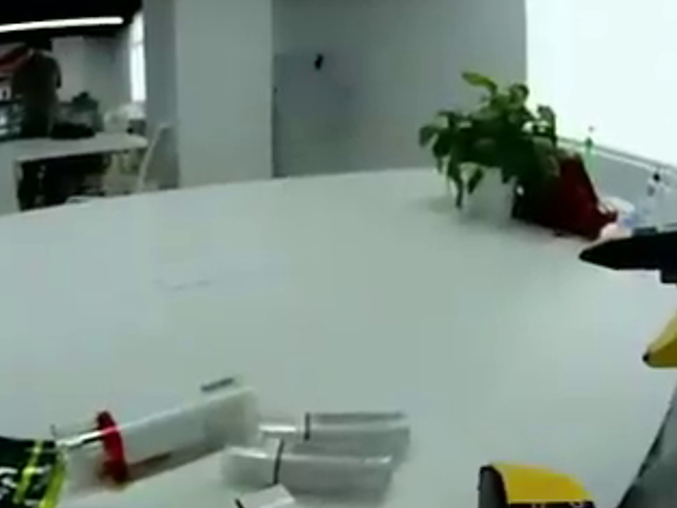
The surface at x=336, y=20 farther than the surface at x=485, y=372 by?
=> By about 2.88 m.
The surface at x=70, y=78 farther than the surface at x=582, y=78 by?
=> By about 2.82 m.
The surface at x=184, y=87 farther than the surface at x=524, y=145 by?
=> By about 1.73 m.
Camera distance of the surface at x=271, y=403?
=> It's 0.40 m away.
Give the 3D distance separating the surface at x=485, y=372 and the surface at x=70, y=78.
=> My estimate is 6.30 m.
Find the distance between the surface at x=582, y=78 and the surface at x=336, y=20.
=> Somewhere around 2.01 m.
